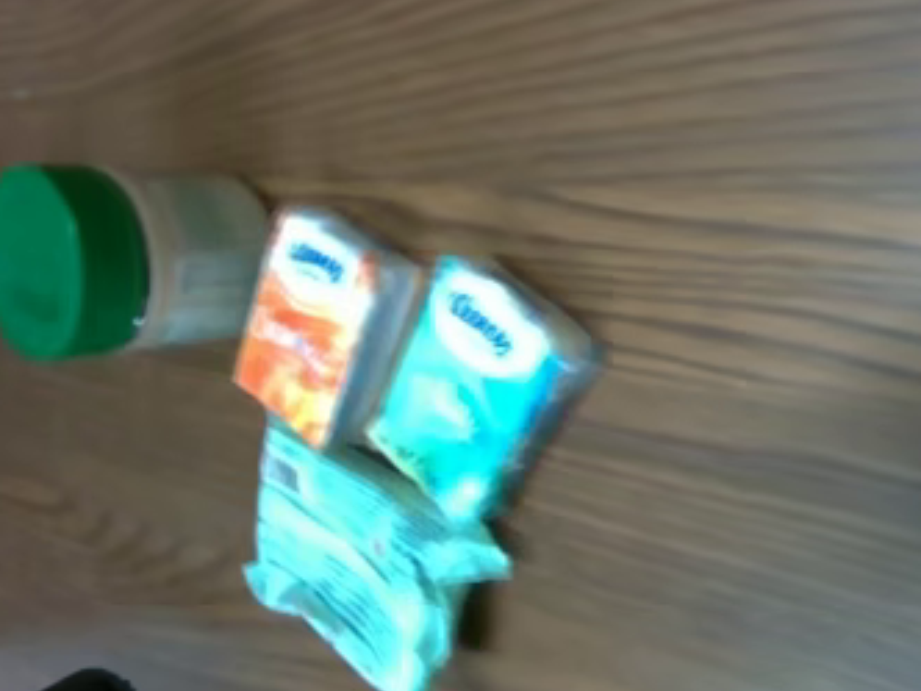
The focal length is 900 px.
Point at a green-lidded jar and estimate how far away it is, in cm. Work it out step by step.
Pixel: (115, 253)
Endpoints: (118, 351), (125, 176)
Span in pixels = sqrt((125 - 118)^2 + (351 - 176)^2) = 175 px
Physical span: about 6.0 cm
Distance = focal length * physical span / span in pixels = 900 * 6.0 / 175 = 30.9 cm
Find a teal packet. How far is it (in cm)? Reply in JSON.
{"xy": [367, 564], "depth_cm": 31.3}
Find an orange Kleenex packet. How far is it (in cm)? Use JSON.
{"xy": [337, 284], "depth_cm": 30.5}
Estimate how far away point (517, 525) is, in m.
0.314
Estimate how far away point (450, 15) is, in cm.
29.8
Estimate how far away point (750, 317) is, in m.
0.257
